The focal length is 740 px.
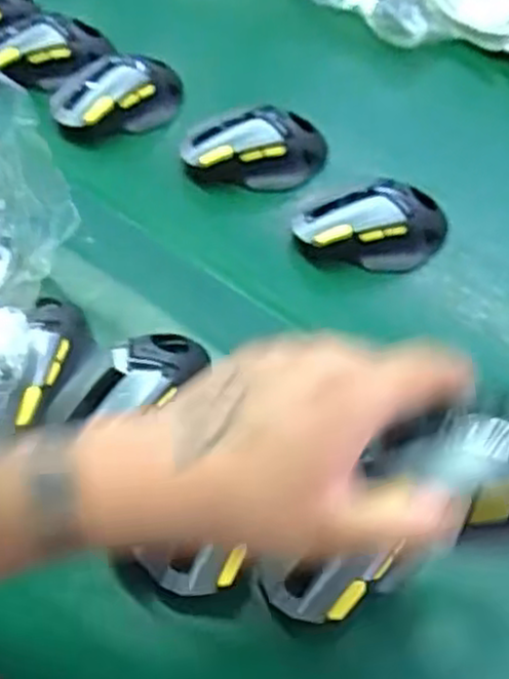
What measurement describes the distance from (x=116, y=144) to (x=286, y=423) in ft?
1.479

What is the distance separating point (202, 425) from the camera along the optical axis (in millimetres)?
289

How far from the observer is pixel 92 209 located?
0.620 metres

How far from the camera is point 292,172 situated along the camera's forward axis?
0.634 meters

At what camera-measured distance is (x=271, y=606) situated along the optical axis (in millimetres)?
404

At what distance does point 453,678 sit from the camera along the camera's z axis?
0.380 meters

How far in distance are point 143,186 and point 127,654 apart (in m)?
0.389

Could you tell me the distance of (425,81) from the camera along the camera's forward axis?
2.468 ft

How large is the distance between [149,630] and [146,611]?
0.011 m

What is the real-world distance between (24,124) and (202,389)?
0.273 metres

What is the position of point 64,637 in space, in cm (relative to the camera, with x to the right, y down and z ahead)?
(-10.9, 17.1, 39.9)

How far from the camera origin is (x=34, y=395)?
468 millimetres

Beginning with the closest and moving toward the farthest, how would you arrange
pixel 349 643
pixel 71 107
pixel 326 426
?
pixel 326 426
pixel 349 643
pixel 71 107

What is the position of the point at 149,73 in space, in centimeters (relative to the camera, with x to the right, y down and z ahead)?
(-8.7, -21.2, 67.6)

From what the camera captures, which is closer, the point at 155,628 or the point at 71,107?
the point at 155,628

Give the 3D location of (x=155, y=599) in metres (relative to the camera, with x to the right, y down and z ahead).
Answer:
(-0.058, 0.152, 0.410)

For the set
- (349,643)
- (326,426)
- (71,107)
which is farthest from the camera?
(71,107)

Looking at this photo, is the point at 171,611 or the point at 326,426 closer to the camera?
the point at 326,426

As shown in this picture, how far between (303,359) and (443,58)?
0.528 m

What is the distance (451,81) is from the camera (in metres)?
0.743

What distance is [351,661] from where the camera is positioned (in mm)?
392

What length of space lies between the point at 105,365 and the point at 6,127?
0.544 feet
